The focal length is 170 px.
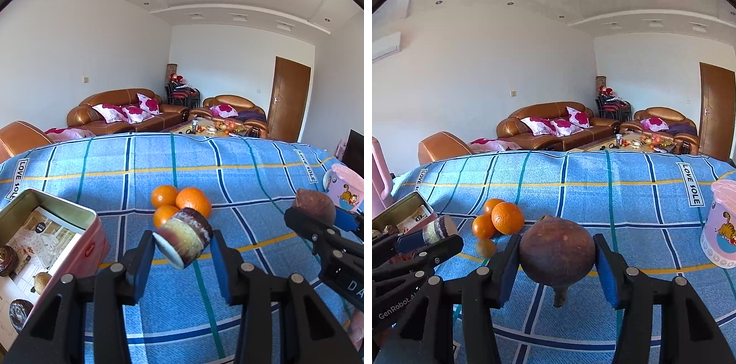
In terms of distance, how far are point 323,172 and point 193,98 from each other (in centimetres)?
373.9

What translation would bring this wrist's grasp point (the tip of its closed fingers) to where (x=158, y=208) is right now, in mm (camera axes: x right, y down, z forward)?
(-28, -12, 70)

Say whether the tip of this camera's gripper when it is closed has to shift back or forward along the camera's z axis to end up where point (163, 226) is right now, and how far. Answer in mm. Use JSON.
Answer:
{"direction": "back", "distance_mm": 22}

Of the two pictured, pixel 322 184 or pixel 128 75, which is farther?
pixel 128 75

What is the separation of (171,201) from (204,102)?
12.511 feet

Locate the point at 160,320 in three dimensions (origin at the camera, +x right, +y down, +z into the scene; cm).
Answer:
(-1.8, 11.3, 10.6)

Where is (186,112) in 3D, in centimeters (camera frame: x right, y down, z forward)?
(9.3, -141.9, 327.5)

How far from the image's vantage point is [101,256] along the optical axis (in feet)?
0.492

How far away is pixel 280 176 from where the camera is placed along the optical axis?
0.305 metres

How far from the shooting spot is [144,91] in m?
2.899

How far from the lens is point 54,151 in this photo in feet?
0.852

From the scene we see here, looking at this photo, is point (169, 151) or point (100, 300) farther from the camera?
point (169, 151)

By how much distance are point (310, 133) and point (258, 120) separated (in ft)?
4.614

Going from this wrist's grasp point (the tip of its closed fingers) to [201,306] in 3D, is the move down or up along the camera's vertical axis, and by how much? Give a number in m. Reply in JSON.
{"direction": "down", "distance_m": 0.066}

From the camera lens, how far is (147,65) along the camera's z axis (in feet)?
9.848

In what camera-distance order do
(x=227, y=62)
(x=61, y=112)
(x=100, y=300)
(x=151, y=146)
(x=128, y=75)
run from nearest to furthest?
(x=100, y=300) → (x=151, y=146) → (x=61, y=112) → (x=128, y=75) → (x=227, y=62)

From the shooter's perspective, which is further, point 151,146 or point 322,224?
point 151,146

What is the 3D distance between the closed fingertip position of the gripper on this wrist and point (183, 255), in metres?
0.034

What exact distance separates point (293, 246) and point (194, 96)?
396.2 cm

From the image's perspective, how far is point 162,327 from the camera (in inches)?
3.96

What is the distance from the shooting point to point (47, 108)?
153.6 cm

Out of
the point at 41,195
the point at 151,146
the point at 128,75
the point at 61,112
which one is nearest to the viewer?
the point at 41,195

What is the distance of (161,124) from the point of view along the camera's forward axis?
2489 mm

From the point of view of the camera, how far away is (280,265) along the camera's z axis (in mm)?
155

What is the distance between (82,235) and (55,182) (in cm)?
18.0

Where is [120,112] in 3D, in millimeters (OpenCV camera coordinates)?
(-788, -905, 1984)

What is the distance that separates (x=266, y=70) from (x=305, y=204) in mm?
4284
